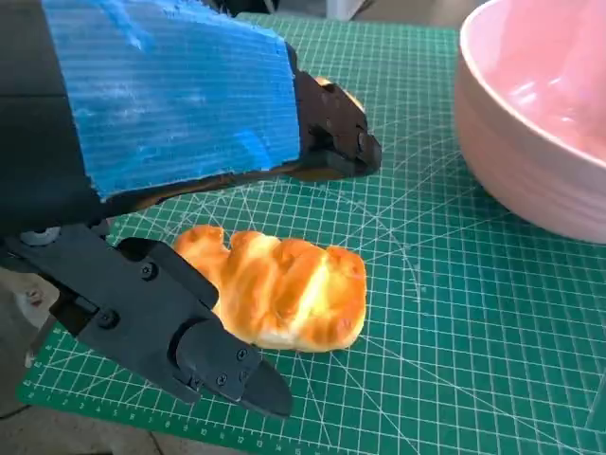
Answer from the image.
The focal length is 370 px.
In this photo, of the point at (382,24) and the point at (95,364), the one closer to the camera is the point at (95,364).
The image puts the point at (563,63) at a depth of 11.2 inches.
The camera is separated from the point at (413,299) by 9.0 inches.
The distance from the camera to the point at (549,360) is 8.0 inches.
